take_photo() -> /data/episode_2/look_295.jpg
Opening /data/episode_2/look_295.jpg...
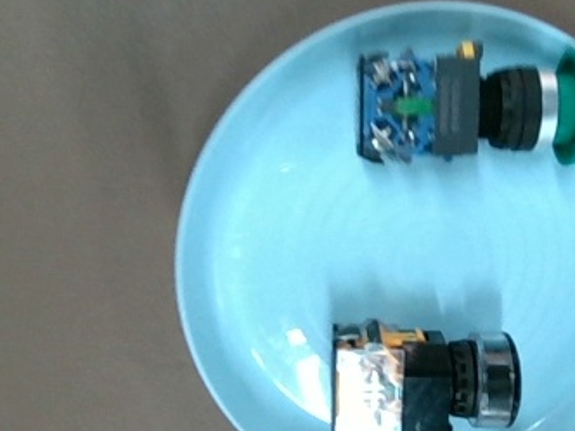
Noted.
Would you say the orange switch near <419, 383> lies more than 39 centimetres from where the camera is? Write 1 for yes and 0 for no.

0

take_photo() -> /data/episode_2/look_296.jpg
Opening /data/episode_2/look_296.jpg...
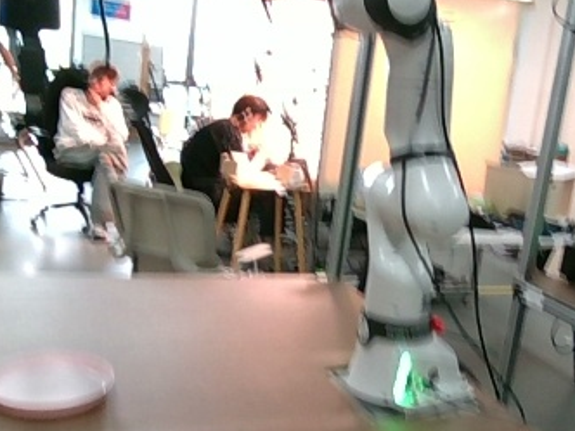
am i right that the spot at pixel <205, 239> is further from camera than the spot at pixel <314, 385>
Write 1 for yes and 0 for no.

1

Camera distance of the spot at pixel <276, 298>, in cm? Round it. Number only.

161

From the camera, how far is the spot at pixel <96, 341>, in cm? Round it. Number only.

126

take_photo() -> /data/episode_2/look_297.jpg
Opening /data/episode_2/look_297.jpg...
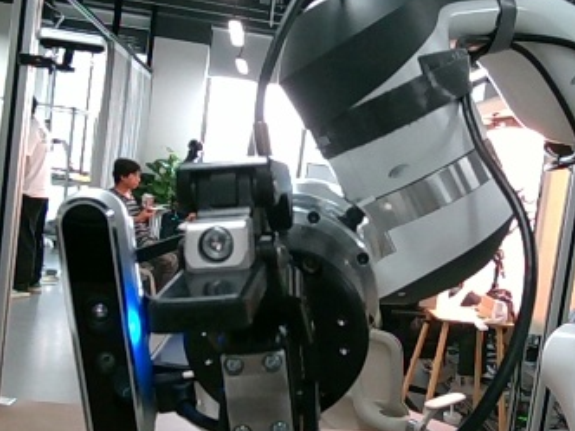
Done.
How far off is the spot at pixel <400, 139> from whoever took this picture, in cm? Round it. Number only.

37

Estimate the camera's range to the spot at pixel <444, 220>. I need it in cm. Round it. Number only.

37

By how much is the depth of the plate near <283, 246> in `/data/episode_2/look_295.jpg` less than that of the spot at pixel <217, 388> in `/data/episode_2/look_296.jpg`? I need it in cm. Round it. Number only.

87

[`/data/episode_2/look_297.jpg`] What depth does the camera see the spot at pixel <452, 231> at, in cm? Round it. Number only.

37

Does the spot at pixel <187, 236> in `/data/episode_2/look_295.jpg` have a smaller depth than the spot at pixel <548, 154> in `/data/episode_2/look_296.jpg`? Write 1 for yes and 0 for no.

1

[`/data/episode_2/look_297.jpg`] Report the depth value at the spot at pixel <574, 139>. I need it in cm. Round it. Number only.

54

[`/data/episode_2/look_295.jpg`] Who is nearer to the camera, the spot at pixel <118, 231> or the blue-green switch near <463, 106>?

blue-green switch near <463, 106>

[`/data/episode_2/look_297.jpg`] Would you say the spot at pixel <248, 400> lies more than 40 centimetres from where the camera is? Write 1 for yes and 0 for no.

0

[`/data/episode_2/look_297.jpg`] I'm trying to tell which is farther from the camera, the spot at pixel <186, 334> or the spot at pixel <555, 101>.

spot at pixel <555, 101>

